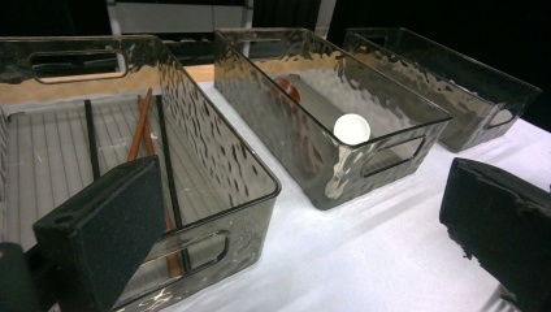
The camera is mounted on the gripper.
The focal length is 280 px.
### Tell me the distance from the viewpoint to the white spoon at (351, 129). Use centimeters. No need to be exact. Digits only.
34

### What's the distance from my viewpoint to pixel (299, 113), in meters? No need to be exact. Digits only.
0.24

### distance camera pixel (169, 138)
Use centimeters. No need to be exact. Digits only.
30

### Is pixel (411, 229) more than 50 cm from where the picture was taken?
no

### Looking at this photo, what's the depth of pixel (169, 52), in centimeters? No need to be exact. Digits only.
29

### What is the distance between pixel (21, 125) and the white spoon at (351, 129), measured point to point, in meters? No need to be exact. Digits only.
0.35

